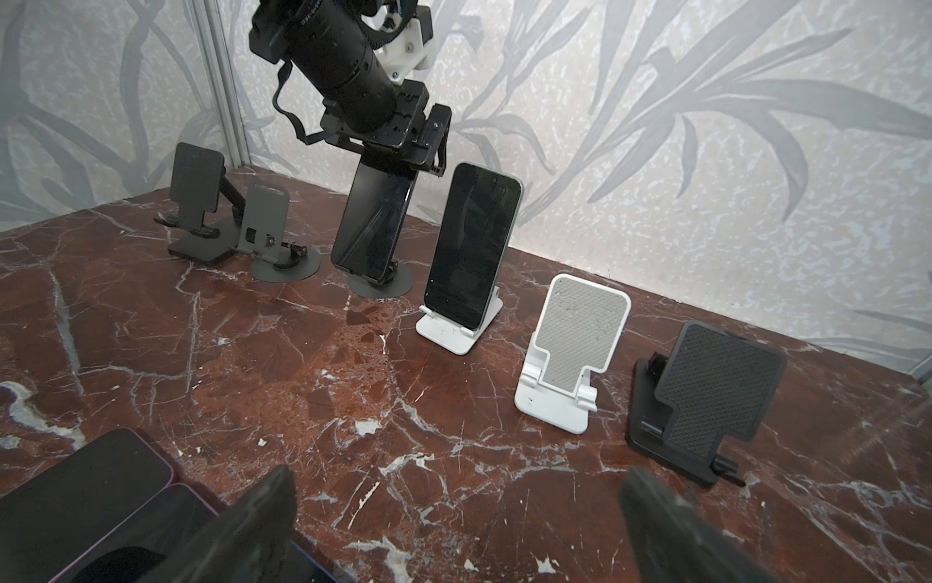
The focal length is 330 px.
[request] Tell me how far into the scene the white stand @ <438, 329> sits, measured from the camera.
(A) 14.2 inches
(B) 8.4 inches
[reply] A
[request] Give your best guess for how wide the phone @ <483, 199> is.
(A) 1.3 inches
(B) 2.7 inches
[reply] B
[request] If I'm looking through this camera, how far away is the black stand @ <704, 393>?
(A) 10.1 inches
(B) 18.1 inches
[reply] A
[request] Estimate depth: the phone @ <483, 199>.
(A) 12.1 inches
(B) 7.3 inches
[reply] A
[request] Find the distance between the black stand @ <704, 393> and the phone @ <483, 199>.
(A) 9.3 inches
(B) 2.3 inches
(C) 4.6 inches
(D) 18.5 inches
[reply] A
